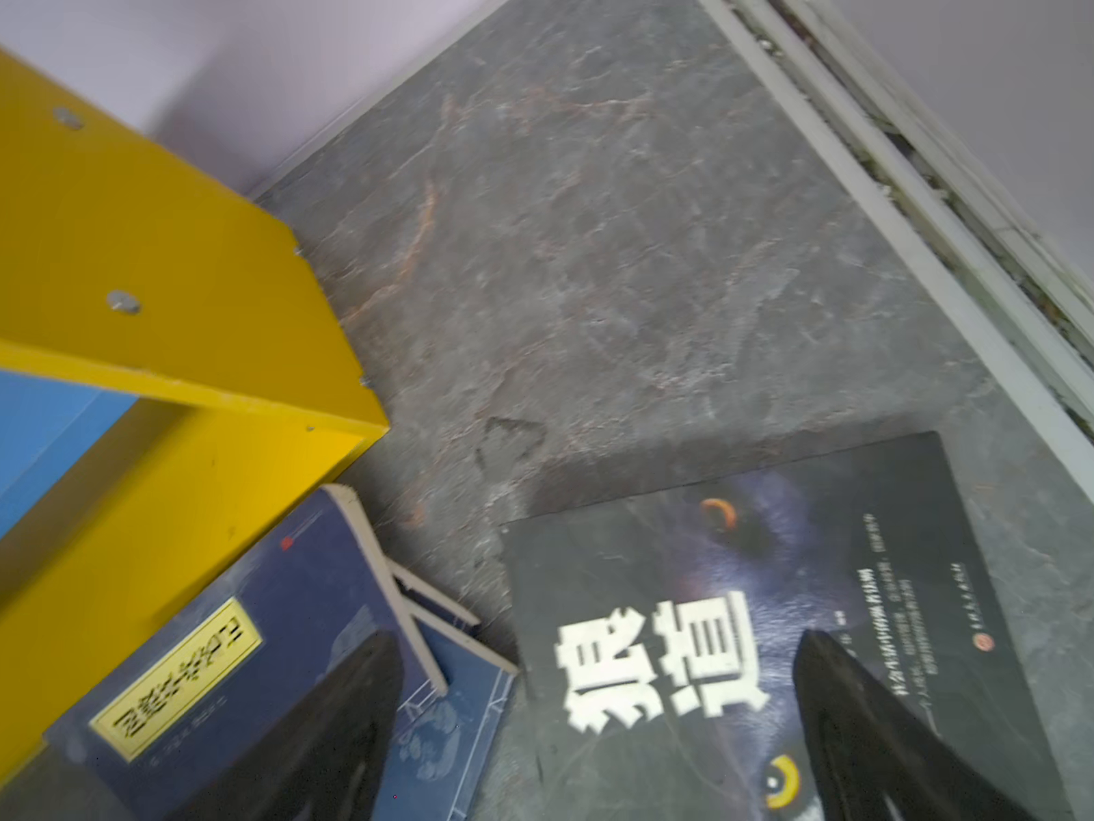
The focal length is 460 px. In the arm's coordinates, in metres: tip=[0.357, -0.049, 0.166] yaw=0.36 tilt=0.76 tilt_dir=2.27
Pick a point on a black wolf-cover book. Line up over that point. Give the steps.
Black wolf-cover book: at (673, 588)
Where the gripper would land: (676, 578)
Offset right in the image ~ -0.002 m
Offset up in the image ~ -0.005 m
Image right, in the arm's axes = (cos(yaw), sin(yaw)) = (cos(0.36), sin(0.36)) = (0.936, 0.352)
Image up, in the arm's axes = (-sin(yaw), cos(yaw)) = (-0.352, 0.936)
Move = offset right * image right + offset up * image up = -0.002 * (0.936, 0.352) + (-0.005) * (-0.352, 0.936) = (0.000, -0.005) m
New position = tip + move = (0.357, -0.049) + (0.000, -0.005) = (0.357, -0.054) m
Distance to move = sqrt(0.000**2 + (-0.005)**2) = 0.005 m
Lined up already (within 0.02 m)? 0.005 < 0.02, so yes
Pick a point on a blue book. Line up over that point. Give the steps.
Blue book: at (185, 708)
Where the gripper would land: (676, 578)
Offset right in the image ~ -0.274 m
Offset up in the image ~ -0.070 m
Image right, in the arm's axes = (cos(yaw), sin(yaw)) = (cos(0.36), sin(0.36)) = (0.936, 0.352)
Image up, in the arm's axes = (-sin(yaw), cos(yaw)) = (-0.352, 0.936)
Move = offset right * image right + offset up * image up = -0.274 * (0.936, 0.352) + (-0.070) * (-0.352, 0.936) = (-0.232, -0.162) m
New position = tip + move = (0.357, -0.049) + (-0.232, -0.162) = (0.125, -0.211) m
Distance to move = sqrt((-0.232)**2 + (-0.162)**2) = 0.283 m
Lined up already (within 0.02 m)? 0.283 >= 0.02, so no
